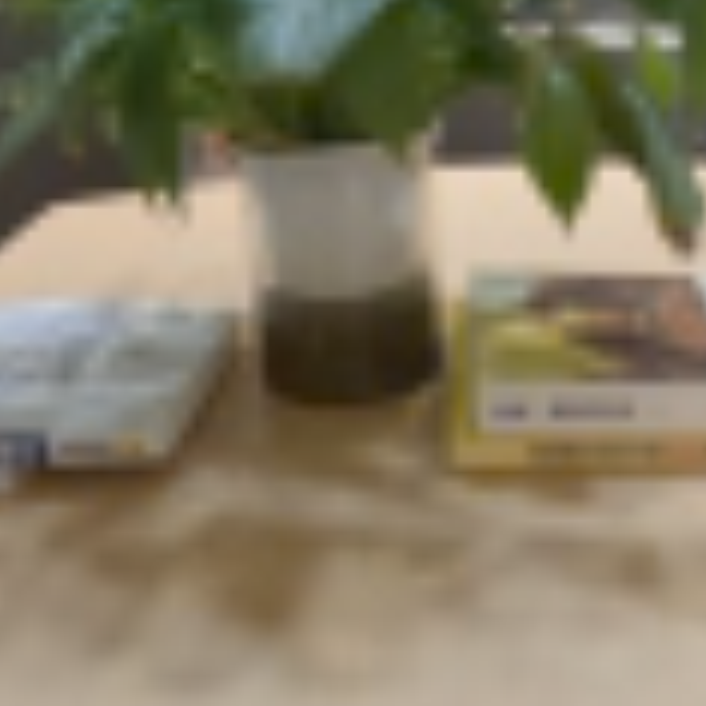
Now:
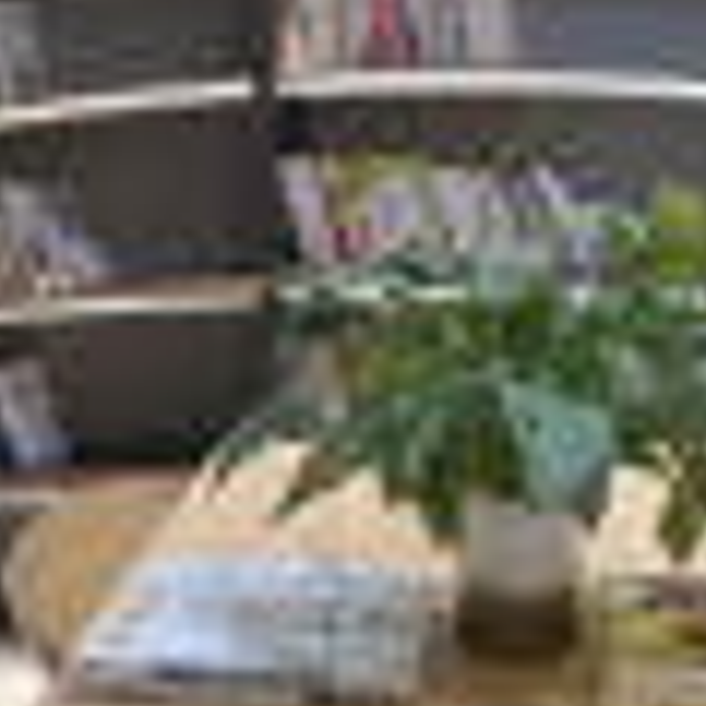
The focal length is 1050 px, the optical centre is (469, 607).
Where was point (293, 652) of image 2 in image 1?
[3, 410]
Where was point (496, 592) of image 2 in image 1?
[306, 300]
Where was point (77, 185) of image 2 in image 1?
out of view
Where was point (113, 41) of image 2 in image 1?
out of view
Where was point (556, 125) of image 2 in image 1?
out of view
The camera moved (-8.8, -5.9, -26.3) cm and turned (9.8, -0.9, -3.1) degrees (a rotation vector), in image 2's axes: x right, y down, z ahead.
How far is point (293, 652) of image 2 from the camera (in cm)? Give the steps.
Same point in image 1: (3, 410)
Lens distortion: too large to triangulate
Estimated depth: about 74.3 cm
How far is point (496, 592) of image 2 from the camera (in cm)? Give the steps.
Same point in image 1: (306, 300)
Lens distortion: too large to triangulate
Estimated depth: about 77.6 cm
